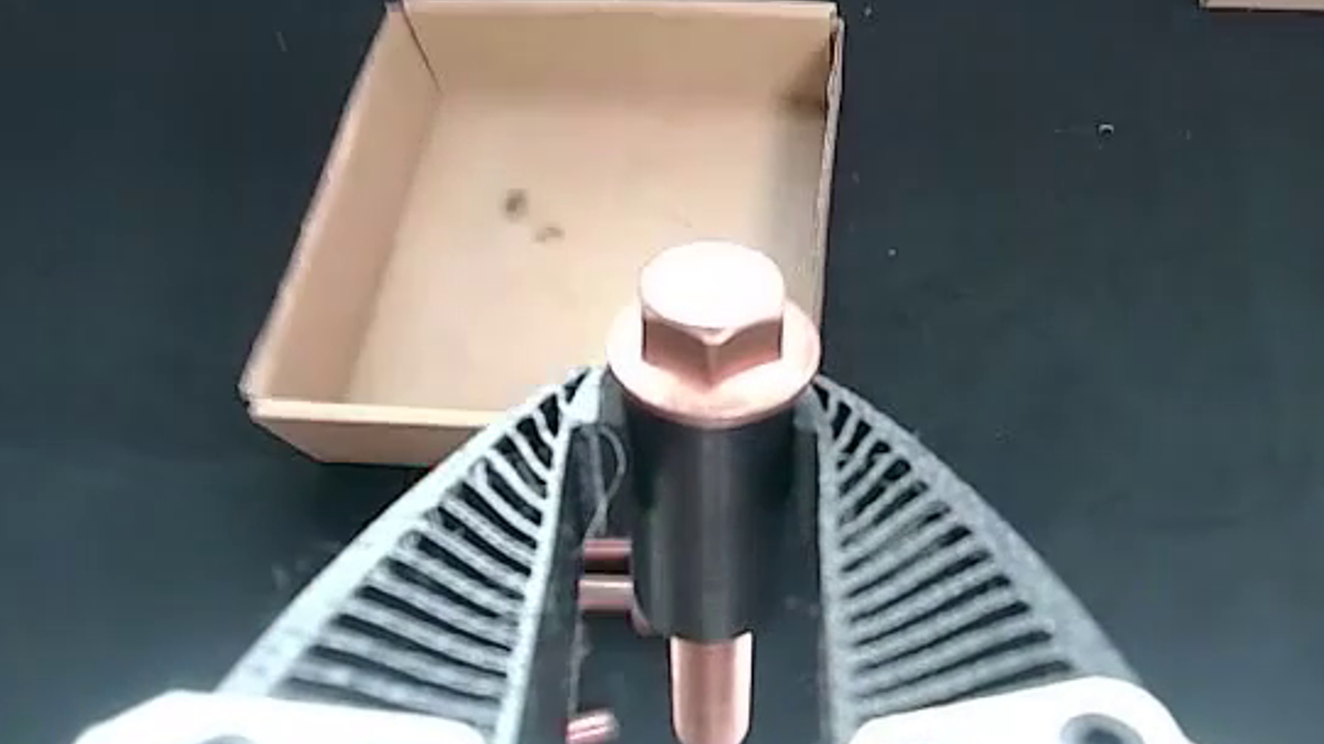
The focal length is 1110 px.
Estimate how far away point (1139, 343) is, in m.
0.340
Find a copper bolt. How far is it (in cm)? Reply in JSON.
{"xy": [710, 674], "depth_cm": 13.9}
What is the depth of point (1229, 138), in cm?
37.6
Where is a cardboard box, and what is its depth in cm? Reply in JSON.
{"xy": [532, 140], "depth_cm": 41.0}
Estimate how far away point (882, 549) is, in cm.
9.8
